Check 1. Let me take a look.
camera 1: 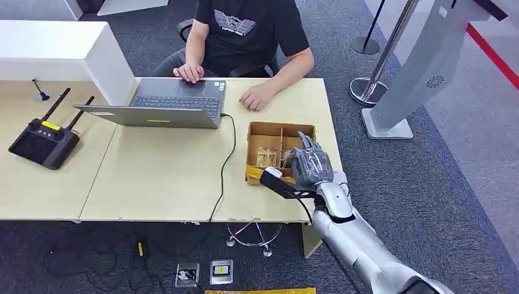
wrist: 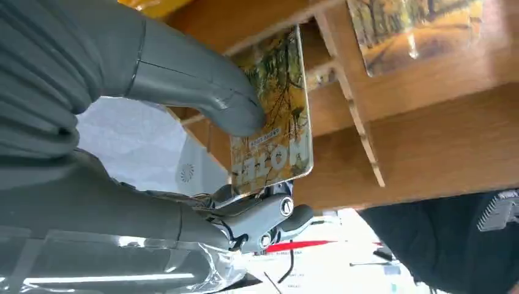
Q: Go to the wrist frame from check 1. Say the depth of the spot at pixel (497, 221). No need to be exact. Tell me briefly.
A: Estimated at 56 cm.
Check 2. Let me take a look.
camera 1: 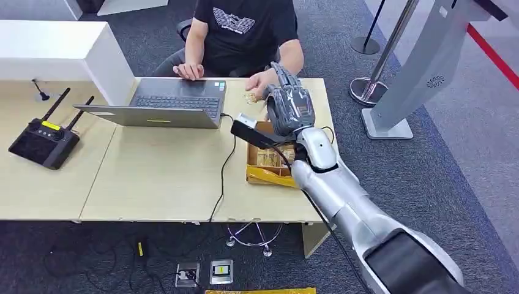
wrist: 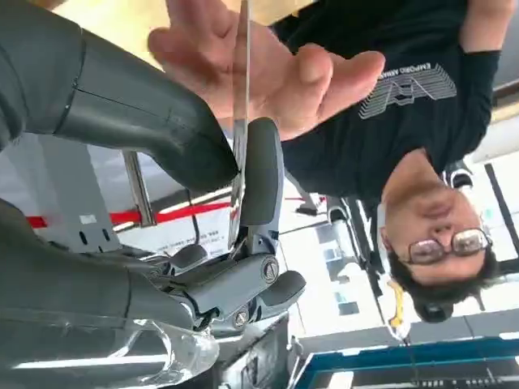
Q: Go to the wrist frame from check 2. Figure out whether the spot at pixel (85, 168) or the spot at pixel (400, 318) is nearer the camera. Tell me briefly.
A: The spot at pixel (85, 168), I think.
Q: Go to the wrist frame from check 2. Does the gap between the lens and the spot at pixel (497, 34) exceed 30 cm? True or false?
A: true
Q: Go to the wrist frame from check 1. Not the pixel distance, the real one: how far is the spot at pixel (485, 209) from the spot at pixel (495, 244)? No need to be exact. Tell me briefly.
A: I'd say 7 cm.
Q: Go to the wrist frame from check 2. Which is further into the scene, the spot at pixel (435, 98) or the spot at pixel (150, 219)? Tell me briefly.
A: The spot at pixel (150, 219) is the more distant one.
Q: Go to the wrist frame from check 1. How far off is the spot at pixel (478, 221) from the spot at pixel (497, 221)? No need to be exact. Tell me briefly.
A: I get 3 cm.
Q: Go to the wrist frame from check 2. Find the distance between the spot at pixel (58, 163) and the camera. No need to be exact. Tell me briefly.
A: Roughly 113 cm from the viewpoint.
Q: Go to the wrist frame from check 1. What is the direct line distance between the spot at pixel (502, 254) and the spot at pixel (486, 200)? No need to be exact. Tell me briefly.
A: Roughly 11 cm.
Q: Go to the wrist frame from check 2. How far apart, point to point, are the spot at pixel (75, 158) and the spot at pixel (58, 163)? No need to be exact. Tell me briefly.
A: 8 cm or so.
